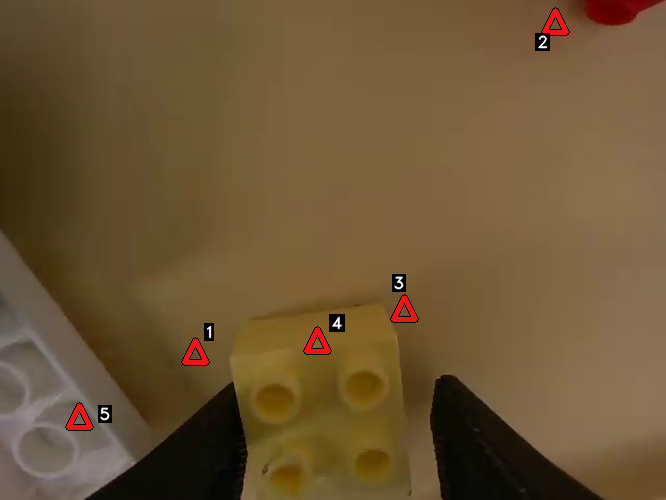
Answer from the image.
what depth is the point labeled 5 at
From the viewpoint of this photo, the point labeled 5 is 8.1 cm away.
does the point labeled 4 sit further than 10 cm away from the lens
No.
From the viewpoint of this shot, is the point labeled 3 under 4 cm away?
No.
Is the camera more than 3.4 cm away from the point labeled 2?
Yes.
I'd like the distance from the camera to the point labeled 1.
The point labeled 1 has a depth from the camera of 9.5 cm.
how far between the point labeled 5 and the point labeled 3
The distance of the point labeled 5 from the point labeled 3 is about 7.2 cm.
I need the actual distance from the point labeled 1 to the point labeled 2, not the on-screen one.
Between the point labeled 1 and the point labeled 2, the distance is 10.8 cm.
